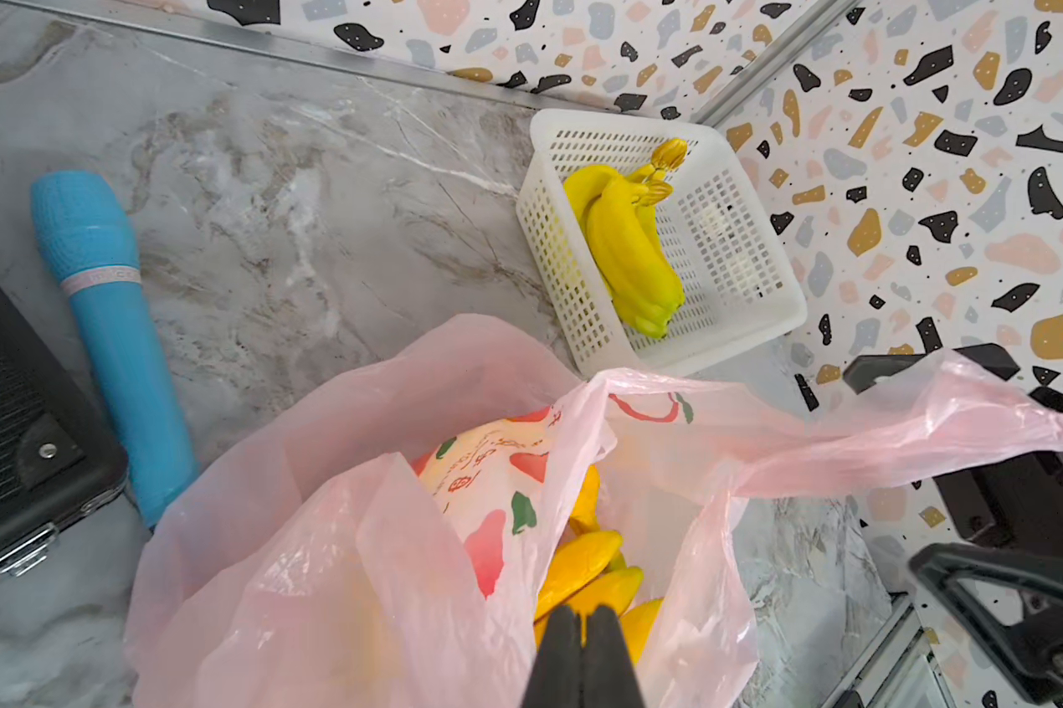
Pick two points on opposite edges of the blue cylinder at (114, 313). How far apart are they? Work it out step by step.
Physical size ≈ 18.6 cm
Opposite edges: (60, 172), (182, 490)
Apparent size = √((182 - 60)² + (490 - 172)²) = 341 px
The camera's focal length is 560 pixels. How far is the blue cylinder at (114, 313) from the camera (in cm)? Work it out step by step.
Depth = focal length × physical size / apparent size = 560 × 18.6 / 341 = 30.5 cm
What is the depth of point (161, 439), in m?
0.317
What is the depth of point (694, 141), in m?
0.710
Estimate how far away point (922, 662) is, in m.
0.750
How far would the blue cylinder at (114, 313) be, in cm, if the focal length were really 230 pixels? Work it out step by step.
Depth = focal length × physical size / apparent size = 230 × 18.6 / 341 = 12.5 cm
